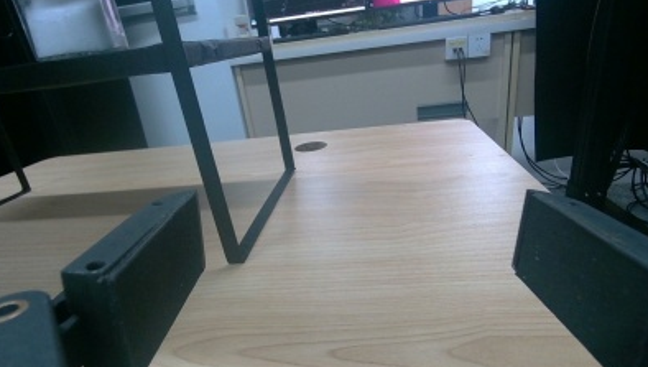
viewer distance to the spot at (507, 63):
146.5 centimetres.
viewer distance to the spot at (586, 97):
119.1 centimetres.
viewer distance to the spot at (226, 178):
47.3 centimetres.
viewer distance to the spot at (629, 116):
117.6 centimetres.
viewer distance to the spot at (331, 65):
157.0 centimetres.
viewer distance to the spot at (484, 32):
141.4 centimetres.
